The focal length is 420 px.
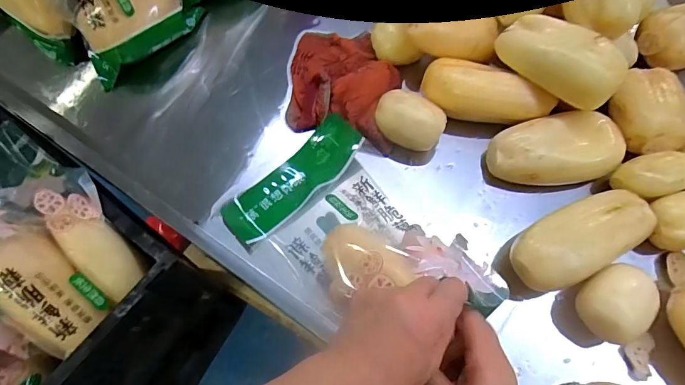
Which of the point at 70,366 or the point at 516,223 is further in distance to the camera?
the point at 516,223

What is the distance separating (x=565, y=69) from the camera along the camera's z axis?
0.472 m

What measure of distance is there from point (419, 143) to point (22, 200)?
0.425 meters

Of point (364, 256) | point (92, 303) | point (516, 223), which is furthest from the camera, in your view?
point (516, 223)

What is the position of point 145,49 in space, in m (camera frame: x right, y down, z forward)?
(-0.272, -0.198, 0.584)

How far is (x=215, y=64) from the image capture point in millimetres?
806

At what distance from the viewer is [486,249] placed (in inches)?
19.91

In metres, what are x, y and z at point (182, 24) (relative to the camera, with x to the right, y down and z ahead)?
(-0.230, -0.242, 0.608)

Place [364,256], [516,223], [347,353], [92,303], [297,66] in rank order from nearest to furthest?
[347,353] → [364,256] → [92,303] → [516,223] → [297,66]

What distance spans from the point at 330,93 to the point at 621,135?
0.360 m

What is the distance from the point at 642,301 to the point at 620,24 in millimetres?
318

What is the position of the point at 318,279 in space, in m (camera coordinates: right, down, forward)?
(-0.028, 0.100, 0.483)

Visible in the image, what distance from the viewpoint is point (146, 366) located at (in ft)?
2.049

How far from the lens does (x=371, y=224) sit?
0.461 metres

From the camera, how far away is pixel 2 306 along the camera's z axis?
431mm

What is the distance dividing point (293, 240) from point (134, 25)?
1.173ft

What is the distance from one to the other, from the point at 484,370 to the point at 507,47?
0.362 meters

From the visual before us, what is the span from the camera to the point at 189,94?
2.674ft

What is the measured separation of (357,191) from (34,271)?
1.151ft

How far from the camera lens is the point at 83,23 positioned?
1.784ft

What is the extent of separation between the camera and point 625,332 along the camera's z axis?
1.394 ft

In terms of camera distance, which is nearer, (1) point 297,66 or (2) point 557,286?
(2) point 557,286

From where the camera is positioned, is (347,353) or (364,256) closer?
(347,353)
